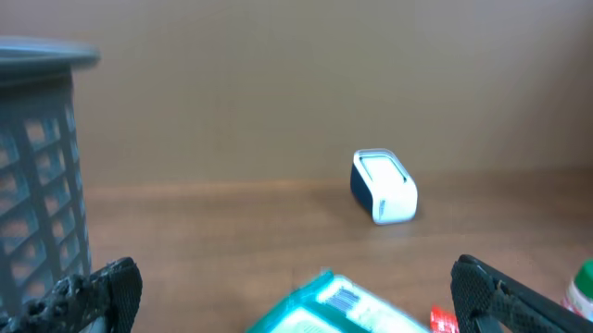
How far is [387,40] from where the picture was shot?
1.911 feet

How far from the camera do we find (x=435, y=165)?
2.397 ft

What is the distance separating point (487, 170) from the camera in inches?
30.16

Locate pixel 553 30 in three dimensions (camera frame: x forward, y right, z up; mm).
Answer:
(633, 545, 290)

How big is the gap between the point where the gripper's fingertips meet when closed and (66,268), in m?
0.20

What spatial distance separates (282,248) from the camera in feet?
1.49

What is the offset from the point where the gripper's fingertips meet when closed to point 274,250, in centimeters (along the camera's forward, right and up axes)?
(35.5, -3.3, -9.1)

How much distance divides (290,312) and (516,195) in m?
0.60

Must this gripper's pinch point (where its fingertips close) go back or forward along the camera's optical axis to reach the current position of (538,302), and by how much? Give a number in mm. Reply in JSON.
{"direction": "back", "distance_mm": 29}

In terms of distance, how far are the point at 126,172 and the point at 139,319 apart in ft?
1.19

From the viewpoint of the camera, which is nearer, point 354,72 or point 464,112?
point 354,72

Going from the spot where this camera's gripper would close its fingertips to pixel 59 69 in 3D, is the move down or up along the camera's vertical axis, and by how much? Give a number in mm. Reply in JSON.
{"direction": "up", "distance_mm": 96}

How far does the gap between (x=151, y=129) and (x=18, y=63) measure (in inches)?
17.64

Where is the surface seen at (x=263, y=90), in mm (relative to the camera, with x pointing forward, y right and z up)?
(585, -66, 150)

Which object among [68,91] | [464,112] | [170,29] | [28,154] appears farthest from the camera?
[464,112]

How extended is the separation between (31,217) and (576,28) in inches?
37.22

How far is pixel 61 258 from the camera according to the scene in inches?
7.90

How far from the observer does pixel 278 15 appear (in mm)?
531

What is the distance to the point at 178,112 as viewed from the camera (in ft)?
1.89

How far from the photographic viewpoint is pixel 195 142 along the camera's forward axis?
60.6 cm

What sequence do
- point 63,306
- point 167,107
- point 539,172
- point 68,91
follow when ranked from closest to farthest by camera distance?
1. point 63,306
2. point 68,91
3. point 167,107
4. point 539,172

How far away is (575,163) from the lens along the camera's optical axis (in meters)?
0.81

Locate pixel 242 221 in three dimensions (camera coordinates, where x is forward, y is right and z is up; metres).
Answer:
(0.516, -0.095, -0.093)

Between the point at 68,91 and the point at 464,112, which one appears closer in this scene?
the point at 68,91

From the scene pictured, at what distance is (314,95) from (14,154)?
1.654 feet

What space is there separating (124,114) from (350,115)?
44.3cm

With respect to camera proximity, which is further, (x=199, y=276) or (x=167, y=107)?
(x=167, y=107)
